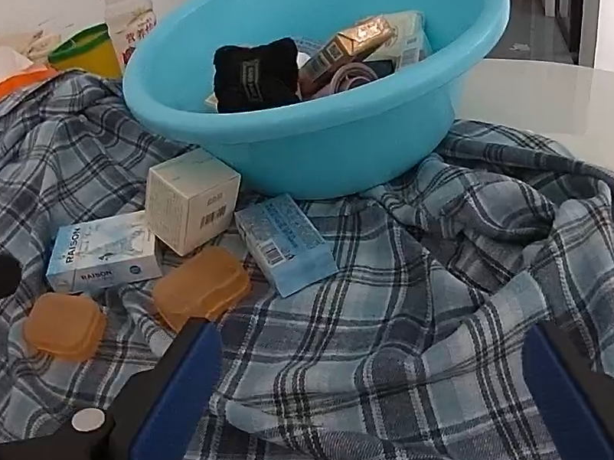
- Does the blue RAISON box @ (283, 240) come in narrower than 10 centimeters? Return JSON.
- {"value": true}
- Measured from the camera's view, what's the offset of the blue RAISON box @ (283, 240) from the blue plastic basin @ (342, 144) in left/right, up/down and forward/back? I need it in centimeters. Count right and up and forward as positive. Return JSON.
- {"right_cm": -4, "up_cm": -6, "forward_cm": 0}
